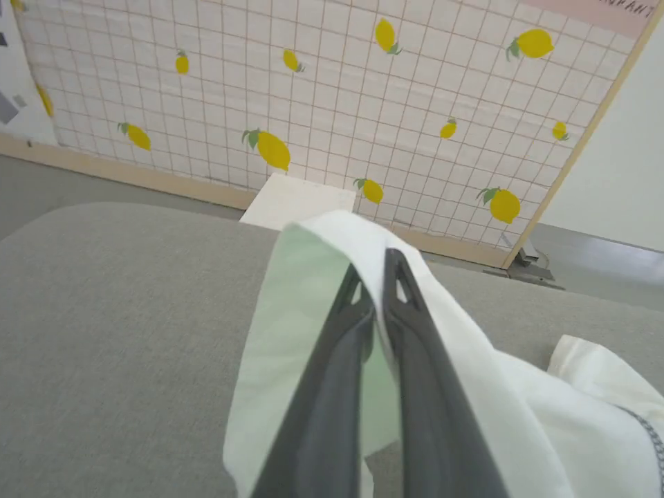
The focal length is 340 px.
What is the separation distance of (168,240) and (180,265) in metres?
0.04

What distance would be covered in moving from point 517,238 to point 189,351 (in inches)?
34.02

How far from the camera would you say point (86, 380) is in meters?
0.22

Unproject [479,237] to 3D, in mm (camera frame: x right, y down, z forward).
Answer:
(401, -32, 883)

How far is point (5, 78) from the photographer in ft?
2.70

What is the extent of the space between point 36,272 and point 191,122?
62.3 centimetres

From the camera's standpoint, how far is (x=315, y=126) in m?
0.77

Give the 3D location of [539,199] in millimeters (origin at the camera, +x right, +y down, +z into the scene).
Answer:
(511, -122, 780)

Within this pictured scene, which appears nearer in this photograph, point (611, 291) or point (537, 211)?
point (537, 211)

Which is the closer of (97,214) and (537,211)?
(97,214)

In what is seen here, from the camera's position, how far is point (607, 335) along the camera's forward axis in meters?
0.31

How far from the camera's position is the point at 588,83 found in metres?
0.61

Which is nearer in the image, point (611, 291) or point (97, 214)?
point (97, 214)

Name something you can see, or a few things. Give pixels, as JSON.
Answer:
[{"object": "garment", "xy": [546, 422]}]

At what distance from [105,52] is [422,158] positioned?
2.409 feet

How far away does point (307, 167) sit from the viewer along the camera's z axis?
2.759ft

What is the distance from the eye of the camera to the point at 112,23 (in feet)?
2.30

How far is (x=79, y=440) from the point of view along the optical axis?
198mm
